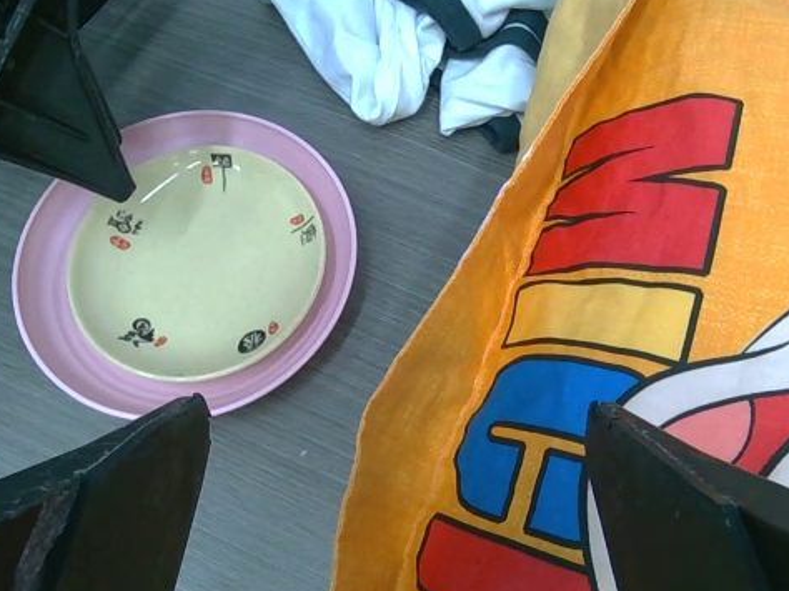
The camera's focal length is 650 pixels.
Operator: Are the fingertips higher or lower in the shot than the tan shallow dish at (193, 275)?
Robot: Lower.
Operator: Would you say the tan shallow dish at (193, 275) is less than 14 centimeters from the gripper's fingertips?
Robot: No.
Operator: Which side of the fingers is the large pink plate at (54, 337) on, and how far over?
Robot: 7.7 inches to the left.
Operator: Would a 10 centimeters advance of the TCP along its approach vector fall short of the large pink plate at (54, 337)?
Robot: Yes.
